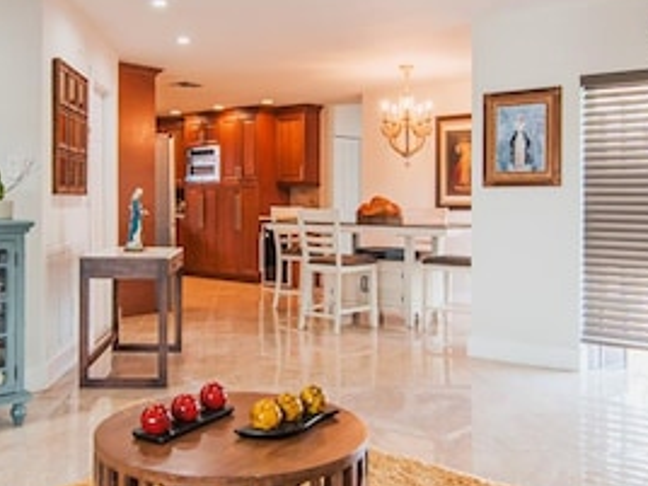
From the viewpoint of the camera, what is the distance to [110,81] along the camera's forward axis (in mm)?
6588

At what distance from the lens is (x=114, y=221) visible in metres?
6.86

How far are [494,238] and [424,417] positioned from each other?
205cm

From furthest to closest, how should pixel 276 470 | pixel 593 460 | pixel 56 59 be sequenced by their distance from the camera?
pixel 56 59
pixel 593 460
pixel 276 470

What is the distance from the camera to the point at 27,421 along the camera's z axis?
3.82 metres

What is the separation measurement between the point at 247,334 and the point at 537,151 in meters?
2.77

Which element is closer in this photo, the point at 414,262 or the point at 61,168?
the point at 61,168

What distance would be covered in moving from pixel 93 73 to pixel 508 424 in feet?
13.3

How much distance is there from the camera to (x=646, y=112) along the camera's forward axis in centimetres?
515

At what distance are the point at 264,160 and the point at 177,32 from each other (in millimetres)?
4453

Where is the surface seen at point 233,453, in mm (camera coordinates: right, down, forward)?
(-227, 523, 1872)

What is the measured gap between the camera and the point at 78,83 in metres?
5.28

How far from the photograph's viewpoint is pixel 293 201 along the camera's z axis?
1050 cm

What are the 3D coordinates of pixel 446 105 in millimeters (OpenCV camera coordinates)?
(1274, -1442, 8372)

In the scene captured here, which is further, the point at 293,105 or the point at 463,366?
the point at 293,105

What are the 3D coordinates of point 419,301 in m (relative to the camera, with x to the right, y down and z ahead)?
(0.85, 0.54, 7.04)

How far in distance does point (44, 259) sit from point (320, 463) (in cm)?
328

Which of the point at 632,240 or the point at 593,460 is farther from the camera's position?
the point at 632,240

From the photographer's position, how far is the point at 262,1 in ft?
16.9

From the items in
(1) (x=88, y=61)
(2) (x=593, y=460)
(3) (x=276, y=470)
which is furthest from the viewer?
(1) (x=88, y=61)

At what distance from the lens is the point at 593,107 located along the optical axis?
5338 mm

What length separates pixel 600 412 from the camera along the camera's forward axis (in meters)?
4.25

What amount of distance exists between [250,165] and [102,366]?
5.60 m
